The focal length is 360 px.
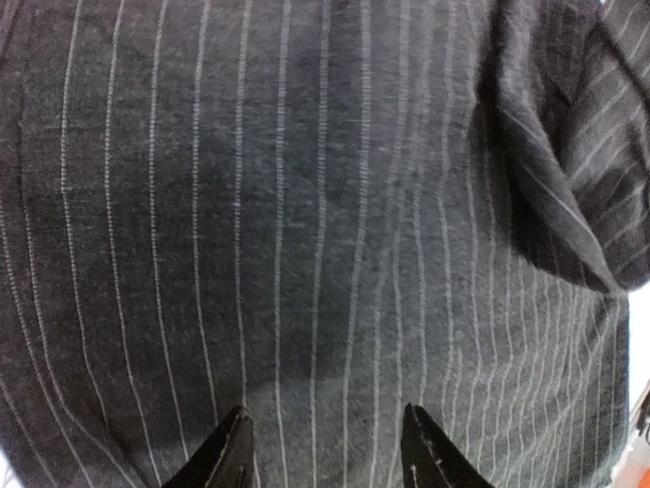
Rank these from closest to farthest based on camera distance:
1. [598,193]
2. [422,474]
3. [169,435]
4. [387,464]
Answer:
[422,474] → [169,435] → [387,464] → [598,193]

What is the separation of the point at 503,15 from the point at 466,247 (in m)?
0.117

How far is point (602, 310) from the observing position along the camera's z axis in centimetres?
20.4

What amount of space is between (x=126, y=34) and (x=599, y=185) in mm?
222

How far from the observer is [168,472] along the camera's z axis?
0.097 metres

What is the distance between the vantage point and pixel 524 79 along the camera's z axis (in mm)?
143

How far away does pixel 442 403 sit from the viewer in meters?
0.140

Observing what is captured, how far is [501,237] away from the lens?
0.147 meters

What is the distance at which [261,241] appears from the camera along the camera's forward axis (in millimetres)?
105

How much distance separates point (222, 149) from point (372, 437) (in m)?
0.116

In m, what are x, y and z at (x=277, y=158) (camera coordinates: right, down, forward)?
(-0.014, -0.025, 0.106)

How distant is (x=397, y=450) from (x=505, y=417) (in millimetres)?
72

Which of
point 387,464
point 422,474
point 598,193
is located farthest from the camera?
point 598,193

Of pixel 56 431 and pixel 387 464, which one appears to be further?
pixel 387 464

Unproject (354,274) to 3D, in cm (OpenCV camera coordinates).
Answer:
(1.0, 1.0, 11.9)

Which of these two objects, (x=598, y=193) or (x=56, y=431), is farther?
(x=598, y=193)

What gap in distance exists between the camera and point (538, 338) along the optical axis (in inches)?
6.55

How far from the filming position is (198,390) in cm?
10.0

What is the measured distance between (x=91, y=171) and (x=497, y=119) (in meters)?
0.154

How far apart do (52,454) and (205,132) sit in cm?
11.3

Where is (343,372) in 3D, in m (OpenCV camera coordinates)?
(0.006, 0.044, 0.120)

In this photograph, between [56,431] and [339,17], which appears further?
[339,17]

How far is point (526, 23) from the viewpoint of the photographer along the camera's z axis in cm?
14.5
